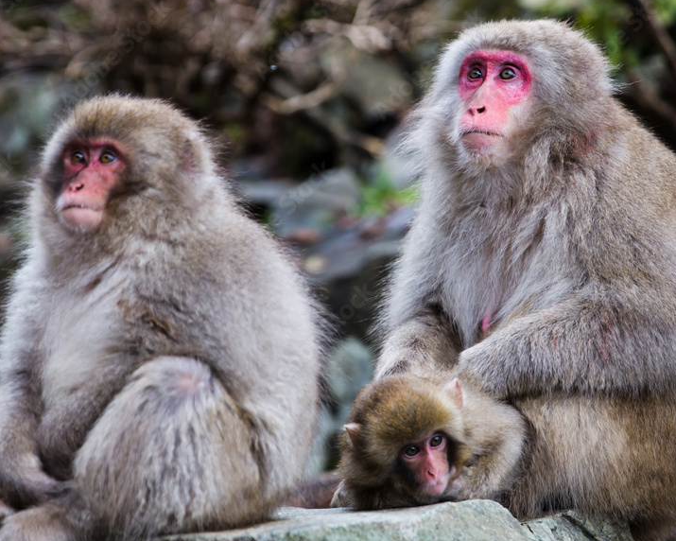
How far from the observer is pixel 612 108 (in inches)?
162

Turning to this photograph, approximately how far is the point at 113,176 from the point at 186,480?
3.46 ft

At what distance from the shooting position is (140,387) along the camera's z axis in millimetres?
3020

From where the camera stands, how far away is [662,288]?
371 cm

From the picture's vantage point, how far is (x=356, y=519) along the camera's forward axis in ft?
10.2

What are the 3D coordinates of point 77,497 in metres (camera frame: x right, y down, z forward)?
(-0.80, 0.70, 3.08)

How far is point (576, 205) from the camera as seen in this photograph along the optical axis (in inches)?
151

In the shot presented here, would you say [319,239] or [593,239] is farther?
[319,239]

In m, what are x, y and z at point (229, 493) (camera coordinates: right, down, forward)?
(-0.34, 0.70, 3.14)

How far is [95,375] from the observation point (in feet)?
10.4

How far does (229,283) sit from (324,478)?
299cm

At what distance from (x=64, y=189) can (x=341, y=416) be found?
173 inches

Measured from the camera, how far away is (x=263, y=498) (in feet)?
10.8

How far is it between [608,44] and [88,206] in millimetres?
6822

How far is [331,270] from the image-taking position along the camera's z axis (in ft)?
26.8

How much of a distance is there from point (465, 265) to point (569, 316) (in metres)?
0.63

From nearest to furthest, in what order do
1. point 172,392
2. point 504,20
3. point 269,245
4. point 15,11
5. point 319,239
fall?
point 172,392 → point 269,245 → point 504,20 → point 319,239 → point 15,11

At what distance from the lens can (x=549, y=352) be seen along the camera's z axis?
3683 millimetres

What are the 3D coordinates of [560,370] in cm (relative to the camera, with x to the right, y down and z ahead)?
(82, 37, 367)

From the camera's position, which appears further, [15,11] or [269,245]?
[15,11]

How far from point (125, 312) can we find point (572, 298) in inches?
66.0

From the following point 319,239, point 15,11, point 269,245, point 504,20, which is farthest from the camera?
point 15,11

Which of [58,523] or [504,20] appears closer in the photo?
[58,523]
